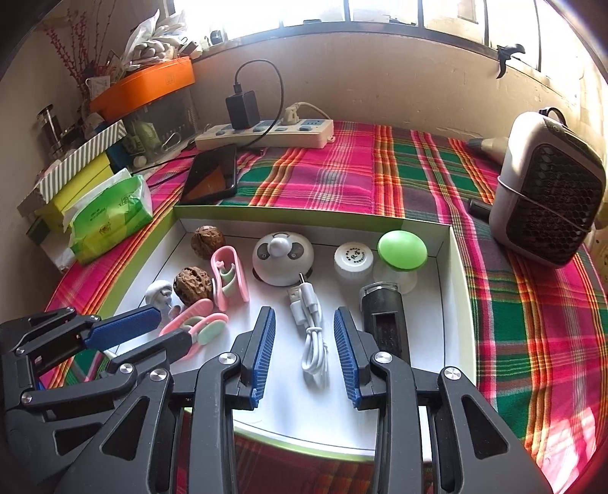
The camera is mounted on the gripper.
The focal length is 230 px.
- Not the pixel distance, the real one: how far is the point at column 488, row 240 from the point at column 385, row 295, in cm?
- They're about 14.3 centimetres apart.
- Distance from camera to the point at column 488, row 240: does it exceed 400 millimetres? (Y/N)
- N
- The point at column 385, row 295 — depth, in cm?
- Its depth is about 12.7 centimetres.
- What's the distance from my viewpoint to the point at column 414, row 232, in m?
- Around 0.151 metres.
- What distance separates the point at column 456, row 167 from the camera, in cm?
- 26.5 centimetres from the camera.
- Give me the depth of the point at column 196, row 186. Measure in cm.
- Its depth is about 26.5 centimetres.
